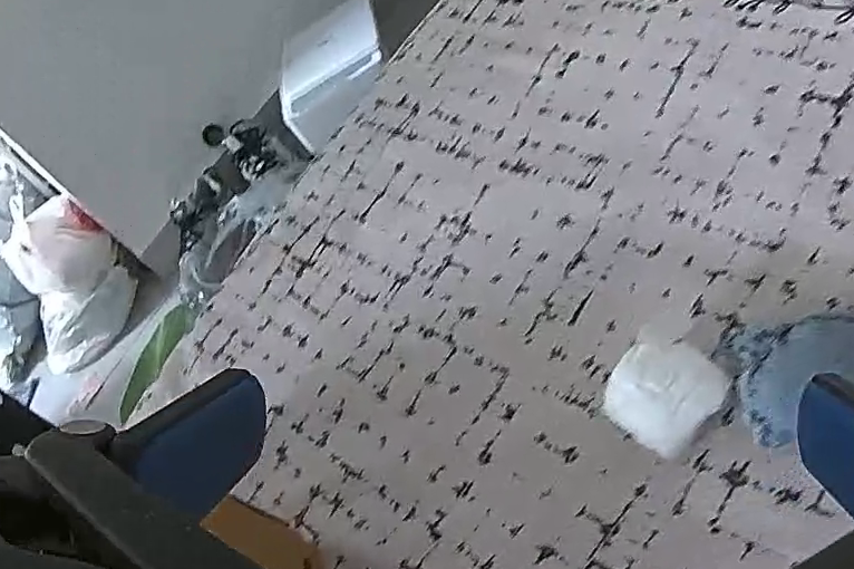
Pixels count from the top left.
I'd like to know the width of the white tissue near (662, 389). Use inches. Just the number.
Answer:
1.7
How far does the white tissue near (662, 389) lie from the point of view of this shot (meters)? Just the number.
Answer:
0.321
